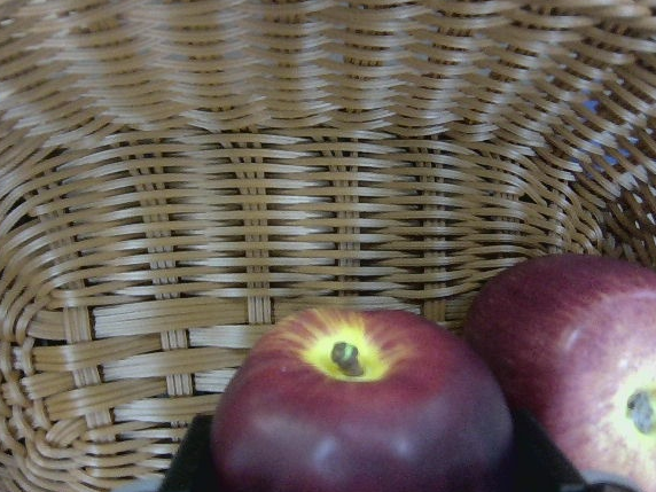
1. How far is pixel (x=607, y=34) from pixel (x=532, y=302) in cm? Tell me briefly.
About 8.6 centimeters.
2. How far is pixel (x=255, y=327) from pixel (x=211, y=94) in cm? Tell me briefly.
About 8.4 centimeters.
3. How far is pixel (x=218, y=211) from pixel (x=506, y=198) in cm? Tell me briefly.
About 11.3 centimeters.
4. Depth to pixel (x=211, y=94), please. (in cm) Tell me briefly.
Estimated at 17.8 centimeters.
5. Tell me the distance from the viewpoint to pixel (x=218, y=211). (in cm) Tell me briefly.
Maybe 19.3 centimeters.
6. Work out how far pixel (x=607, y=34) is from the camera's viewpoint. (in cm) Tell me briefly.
16.3 centimeters, roughly.
